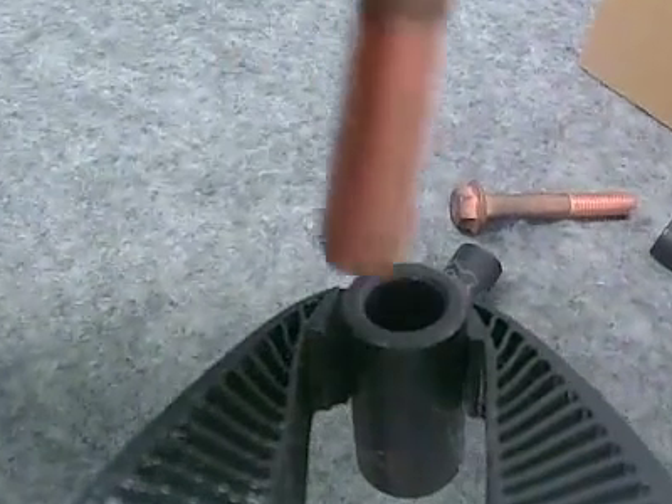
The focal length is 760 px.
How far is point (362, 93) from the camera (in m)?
0.092
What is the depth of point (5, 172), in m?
0.279
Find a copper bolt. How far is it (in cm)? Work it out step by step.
Position in the image: (472, 207)
Endpoints: (449, 208), (634, 208)
Size in pixels = 634 − 449 = 185 px
Physical size ≈ 7.4 cm
Distance = focal length × physical size / size in pixels = 760 × 7.4 / 185 = 30.4 cm
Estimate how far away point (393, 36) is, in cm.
8.7
